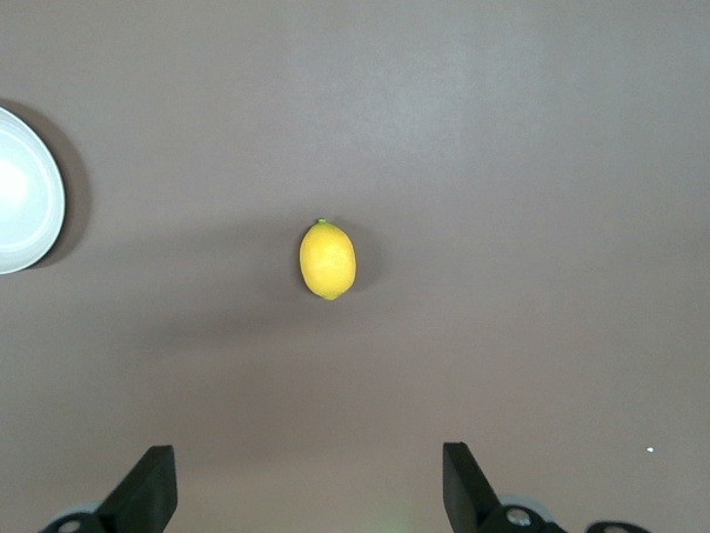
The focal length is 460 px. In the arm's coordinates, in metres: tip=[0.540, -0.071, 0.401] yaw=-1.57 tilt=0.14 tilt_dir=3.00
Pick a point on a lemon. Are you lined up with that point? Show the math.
Lemon: at (328, 255)
Going straight down, the gripper lands at: (333, 259)
Error right in the picture ≈ -0.005 m
Error up in the picture ≈ 0.003 m
Picture right, in the arm's axes = (cos(yaw), sin(yaw)) = (cos(-1.57), sin(-1.57)) = (0.001, -1.000)
Picture up, in the arm's axes = (-sin(yaw), cos(yaw)) = (1.000, 0.001)
Move = error right × picture right + error up × picture up = -0.005 × (0.001, -1.000) + 0.003 × (1.000, 0.001) = (0.003, 0.005) m
New position = tip + move = (0.540, -0.071) + (0.003, 0.005) = (0.543, -0.066) m
Distance to move = √(0.003² + 0.005²) = 0.006 m
Lined up (within 0.02 m)? 0.006 < 0.02, so yes
